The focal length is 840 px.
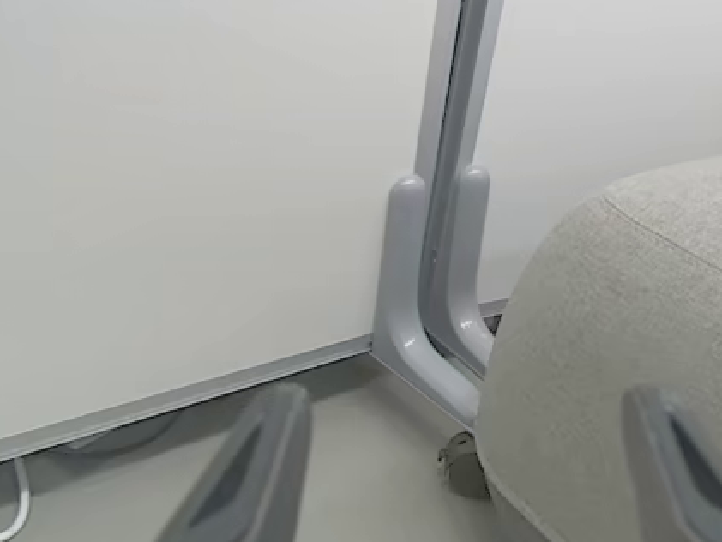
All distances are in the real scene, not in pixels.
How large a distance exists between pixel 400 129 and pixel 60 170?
0.276 metres

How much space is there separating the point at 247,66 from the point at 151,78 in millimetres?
69

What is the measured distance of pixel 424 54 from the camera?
71.3 centimetres

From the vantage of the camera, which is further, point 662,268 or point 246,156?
point 246,156

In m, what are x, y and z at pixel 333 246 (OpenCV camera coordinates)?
(-0.022, -0.021, 0.748)

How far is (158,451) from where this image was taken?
769 millimetres

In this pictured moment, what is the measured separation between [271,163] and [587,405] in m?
0.319

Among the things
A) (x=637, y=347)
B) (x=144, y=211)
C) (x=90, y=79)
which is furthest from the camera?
(x=144, y=211)

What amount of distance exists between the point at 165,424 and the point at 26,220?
0.894ft

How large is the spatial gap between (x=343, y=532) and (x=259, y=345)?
17.8cm

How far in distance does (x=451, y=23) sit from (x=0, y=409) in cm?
46.0

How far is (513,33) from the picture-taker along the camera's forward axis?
2.490ft

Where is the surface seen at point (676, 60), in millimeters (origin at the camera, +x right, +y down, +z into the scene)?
(338, -227, 882)

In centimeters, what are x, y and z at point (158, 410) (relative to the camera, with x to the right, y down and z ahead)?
(-16.5, 11.7, 71.9)

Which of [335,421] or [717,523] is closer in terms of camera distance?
[717,523]

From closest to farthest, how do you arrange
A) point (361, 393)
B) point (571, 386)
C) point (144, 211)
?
point (571, 386) → point (144, 211) → point (361, 393)

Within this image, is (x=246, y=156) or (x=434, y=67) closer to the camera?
(x=246, y=156)

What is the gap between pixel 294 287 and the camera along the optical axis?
29.32 inches

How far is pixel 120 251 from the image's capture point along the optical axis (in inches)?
25.07

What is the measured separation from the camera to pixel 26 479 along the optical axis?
0.719 meters

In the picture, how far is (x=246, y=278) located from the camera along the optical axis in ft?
2.335

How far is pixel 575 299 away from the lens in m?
0.505

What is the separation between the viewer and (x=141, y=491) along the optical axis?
72.4 centimetres
